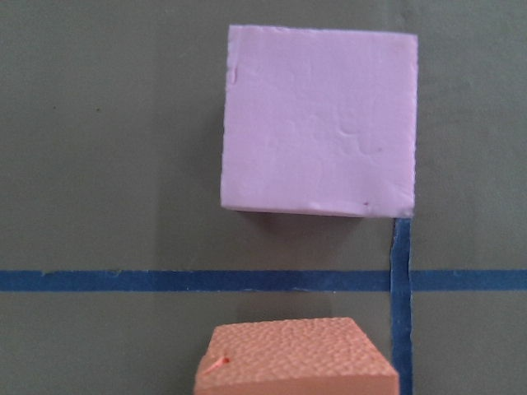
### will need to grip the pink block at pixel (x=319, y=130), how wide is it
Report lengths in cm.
6.2 cm

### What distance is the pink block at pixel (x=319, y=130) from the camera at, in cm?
12.3 cm

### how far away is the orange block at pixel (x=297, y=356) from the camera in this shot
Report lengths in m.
0.124 m

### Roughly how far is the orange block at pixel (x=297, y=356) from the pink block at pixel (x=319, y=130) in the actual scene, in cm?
7.3 cm

